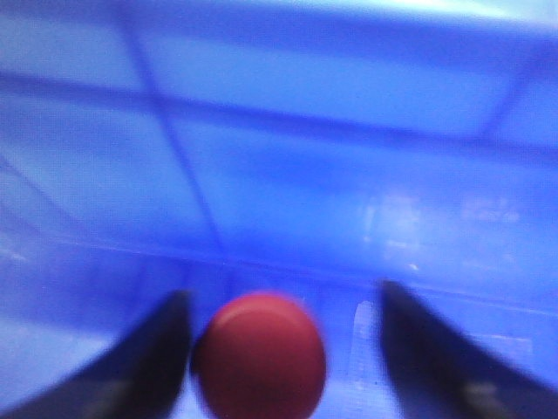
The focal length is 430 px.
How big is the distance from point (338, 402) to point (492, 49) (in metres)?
0.16

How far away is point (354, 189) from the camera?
0.12 metres

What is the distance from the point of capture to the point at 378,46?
0.234ft

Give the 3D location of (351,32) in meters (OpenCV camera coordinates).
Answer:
(0.011, -0.027, 0.070)

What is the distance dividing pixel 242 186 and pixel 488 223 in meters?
0.07

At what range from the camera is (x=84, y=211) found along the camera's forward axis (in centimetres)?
16.6

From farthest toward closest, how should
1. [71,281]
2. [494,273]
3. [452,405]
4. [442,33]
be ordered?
1. [71,281]
2. [494,273]
3. [452,405]
4. [442,33]

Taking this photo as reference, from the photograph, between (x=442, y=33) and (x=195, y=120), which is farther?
(x=195, y=120)

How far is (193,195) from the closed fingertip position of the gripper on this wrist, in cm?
4.9

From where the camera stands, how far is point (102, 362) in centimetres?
8.3

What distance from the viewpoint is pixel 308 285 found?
199mm

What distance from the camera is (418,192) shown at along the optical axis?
113mm

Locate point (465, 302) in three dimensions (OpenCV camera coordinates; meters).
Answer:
(0.082, 0.046, 0.194)

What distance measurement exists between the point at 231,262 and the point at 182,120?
0.355ft

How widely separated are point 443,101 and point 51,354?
0.625 ft

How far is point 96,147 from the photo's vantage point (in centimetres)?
11.9

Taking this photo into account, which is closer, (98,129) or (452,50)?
(452,50)

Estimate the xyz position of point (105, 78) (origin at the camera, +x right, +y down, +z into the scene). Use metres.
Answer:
(-0.037, -0.026, 0.091)

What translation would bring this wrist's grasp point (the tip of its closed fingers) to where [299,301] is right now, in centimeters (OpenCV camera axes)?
(0.7, 1.5, 8.0)

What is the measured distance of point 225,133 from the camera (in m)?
0.10

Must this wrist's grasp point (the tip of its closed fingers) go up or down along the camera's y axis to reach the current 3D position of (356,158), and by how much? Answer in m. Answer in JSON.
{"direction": "up", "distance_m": 0.042}

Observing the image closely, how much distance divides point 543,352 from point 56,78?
0.678 ft

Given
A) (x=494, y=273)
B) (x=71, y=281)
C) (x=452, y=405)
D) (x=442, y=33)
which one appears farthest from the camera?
(x=71, y=281)

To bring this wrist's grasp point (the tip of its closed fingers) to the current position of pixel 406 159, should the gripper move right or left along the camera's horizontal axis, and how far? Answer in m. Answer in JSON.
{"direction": "right", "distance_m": 0.028}

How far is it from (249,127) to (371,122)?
0.03m

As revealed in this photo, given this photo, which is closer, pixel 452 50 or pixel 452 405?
pixel 452 50

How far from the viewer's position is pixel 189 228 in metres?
0.17
